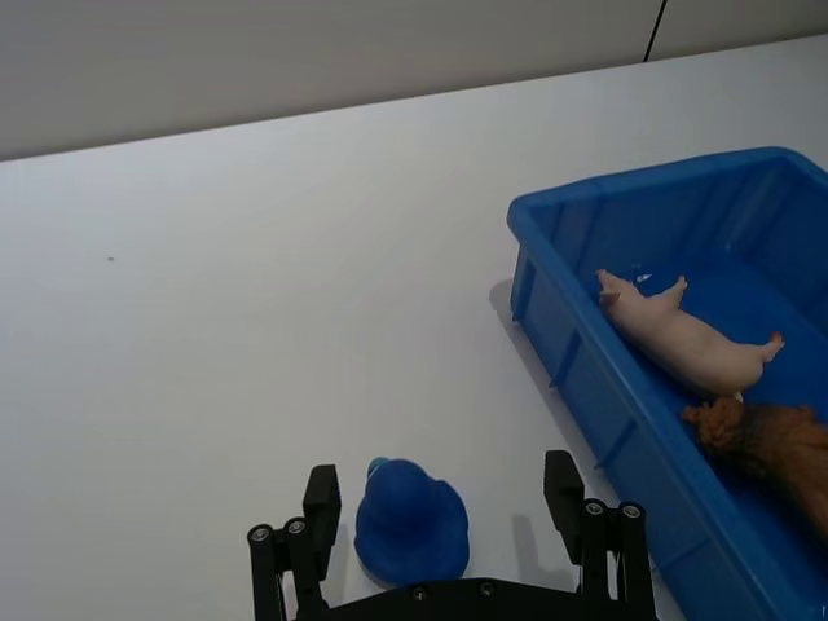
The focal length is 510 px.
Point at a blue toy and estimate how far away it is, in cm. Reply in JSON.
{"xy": [412, 520], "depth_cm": 17.3}
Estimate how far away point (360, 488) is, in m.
0.222
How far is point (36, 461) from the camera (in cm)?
21.8
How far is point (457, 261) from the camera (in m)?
0.313
